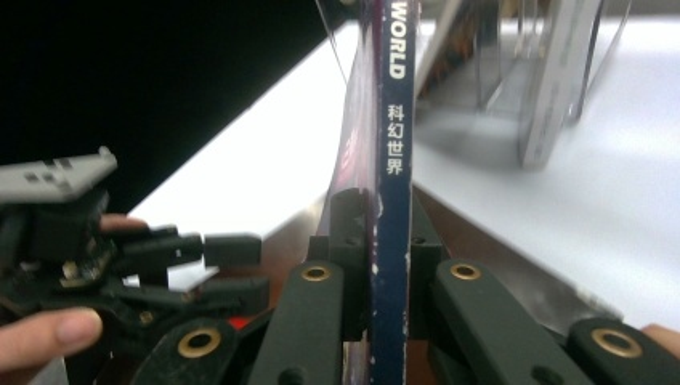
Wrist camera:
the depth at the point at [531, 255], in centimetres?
21.9 cm
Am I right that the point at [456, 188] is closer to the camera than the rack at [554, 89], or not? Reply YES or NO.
NO
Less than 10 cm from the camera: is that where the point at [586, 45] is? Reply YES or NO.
NO
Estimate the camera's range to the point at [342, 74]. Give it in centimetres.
45.6 cm
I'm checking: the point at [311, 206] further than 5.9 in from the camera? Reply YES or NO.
YES
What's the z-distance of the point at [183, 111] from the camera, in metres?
1.249 m
